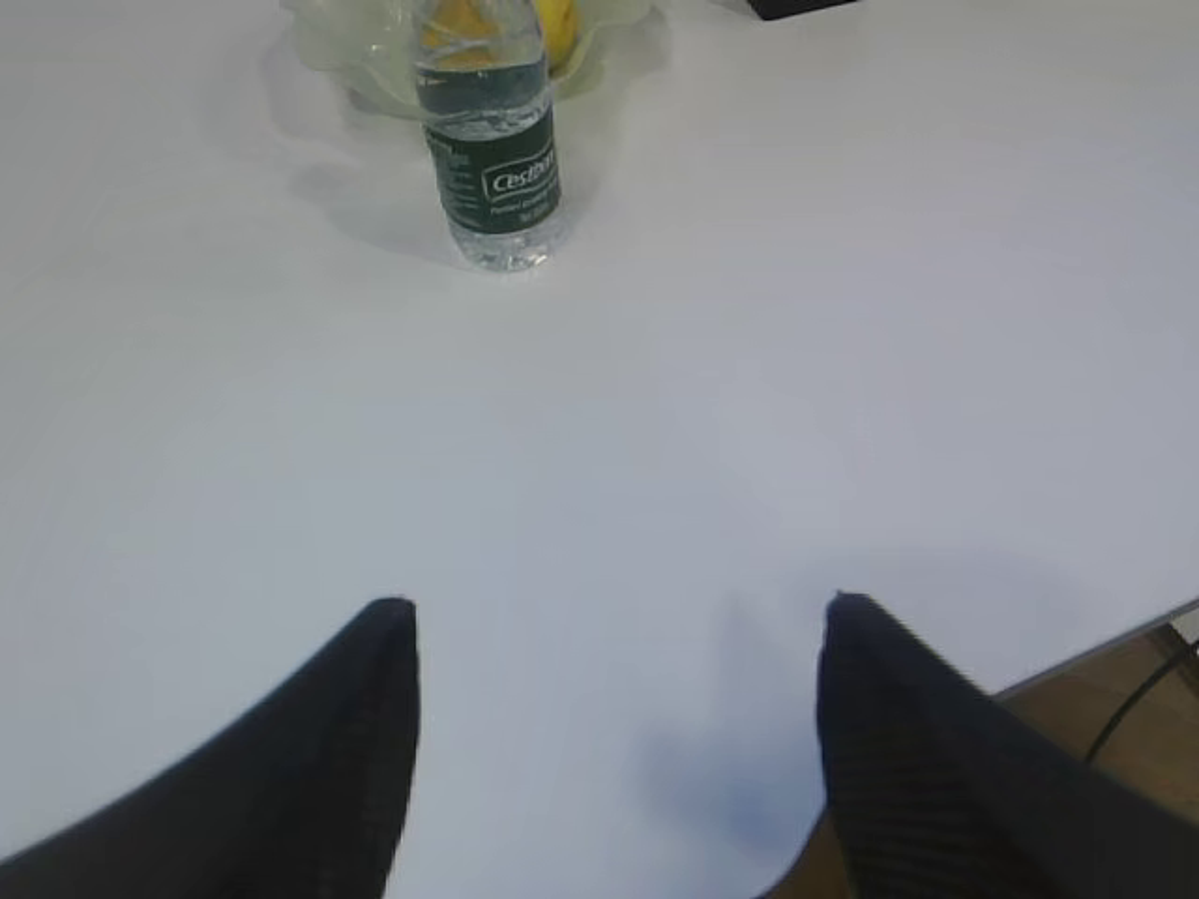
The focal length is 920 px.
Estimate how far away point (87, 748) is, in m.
0.34
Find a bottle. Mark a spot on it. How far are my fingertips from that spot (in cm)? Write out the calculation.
Where the fingertips would meet: pixel (617, 662), depth ~ 12.0 cm
Bottle: pixel (484, 92), depth ~ 39.2 cm
Ahead = object depth - fingertip depth = 39.2 - 12.0 = 27.2 cm
Right of the fingertips ~ -5.1 cm
Down from the fingertips ~ -17.0 cm
Distance = sqrt(ahead**2 + right**2 + down**2) = sqrt(27.2**2 + (-5.1)**2 + (-17.0)**2) = 32.5 cm
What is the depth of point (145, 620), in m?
0.37
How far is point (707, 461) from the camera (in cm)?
39.7
